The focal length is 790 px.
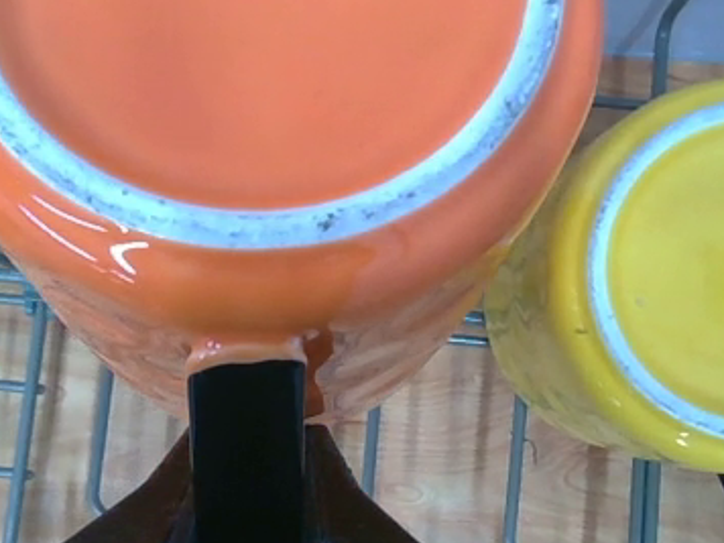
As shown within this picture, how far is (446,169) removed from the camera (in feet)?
0.27

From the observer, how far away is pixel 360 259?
81 mm

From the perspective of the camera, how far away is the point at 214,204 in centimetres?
7.9

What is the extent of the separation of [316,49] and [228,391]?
0.04m

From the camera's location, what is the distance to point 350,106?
0.275ft

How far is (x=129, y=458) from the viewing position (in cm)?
28.1

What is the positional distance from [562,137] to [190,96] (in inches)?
1.58

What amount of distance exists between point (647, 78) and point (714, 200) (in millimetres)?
154

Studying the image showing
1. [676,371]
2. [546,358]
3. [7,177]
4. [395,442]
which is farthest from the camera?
[395,442]

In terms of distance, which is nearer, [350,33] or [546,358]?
[350,33]

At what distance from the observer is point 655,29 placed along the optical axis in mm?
284

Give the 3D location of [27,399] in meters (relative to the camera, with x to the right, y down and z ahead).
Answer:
(-0.119, 0.045, 0.269)

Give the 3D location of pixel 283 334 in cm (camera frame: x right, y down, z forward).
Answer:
(-0.9, 0.7, 8.6)

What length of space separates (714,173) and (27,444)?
0.750 ft

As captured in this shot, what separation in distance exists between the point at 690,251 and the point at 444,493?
14.6 cm

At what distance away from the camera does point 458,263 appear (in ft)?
0.28

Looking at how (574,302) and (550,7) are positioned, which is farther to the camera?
(574,302)

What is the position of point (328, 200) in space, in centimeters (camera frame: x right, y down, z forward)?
(-0.4, -0.7, 8.0)

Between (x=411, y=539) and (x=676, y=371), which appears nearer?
(x=411, y=539)

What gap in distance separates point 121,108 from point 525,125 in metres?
0.04

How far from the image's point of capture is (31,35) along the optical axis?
3.24 inches

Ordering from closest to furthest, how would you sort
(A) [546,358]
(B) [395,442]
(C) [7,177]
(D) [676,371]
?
(C) [7,177] < (D) [676,371] < (A) [546,358] < (B) [395,442]

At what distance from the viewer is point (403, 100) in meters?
0.08
